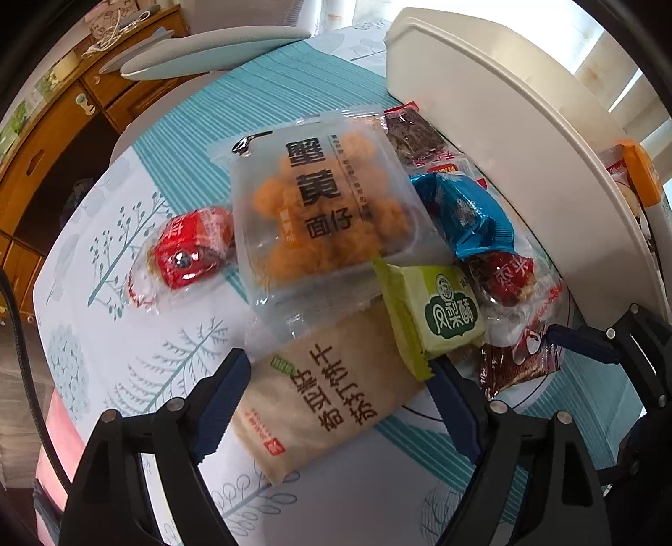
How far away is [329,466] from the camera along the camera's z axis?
11.5cm

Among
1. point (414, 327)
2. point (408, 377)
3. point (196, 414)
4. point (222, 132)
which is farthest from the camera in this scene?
point (222, 132)

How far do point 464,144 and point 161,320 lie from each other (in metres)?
0.248

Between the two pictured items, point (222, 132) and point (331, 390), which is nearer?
point (331, 390)

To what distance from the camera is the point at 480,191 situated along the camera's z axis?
12.0cm

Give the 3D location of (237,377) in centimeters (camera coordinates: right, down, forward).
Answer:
(-4.0, 3.8, 9.6)

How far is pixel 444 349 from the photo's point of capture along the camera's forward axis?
97 millimetres

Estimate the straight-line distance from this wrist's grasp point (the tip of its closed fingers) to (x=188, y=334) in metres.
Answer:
0.085

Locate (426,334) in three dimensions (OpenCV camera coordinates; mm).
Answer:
(36, 20, 95)

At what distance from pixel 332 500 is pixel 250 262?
0.137 m

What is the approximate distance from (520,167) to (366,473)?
0.706ft

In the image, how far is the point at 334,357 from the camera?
115mm

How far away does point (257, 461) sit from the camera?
0.354 feet

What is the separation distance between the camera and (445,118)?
16.0 cm

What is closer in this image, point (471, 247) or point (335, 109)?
point (471, 247)

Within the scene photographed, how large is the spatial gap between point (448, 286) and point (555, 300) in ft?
0.342

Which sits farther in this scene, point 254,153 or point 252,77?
point 252,77

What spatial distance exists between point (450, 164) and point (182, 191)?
0.628 ft

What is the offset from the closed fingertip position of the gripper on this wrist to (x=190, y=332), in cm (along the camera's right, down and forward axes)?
(-8.3, -0.7, 0.0)

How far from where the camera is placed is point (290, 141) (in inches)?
4.48

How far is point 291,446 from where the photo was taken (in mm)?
107

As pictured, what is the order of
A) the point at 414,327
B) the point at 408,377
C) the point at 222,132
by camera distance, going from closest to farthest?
the point at 414,327
the point at 408,377
the point at 222,132

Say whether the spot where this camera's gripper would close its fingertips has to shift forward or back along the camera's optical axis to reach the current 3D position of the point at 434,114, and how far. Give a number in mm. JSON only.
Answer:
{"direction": "forward", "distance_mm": 34}

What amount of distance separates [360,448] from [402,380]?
0.046 meters

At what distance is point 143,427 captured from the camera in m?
0.056

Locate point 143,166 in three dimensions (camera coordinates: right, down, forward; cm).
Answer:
(-16.4, -10.1, 15.9)

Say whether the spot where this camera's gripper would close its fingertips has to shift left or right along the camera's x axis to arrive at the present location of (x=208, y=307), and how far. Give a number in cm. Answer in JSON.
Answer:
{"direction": "left", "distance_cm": 7.2}
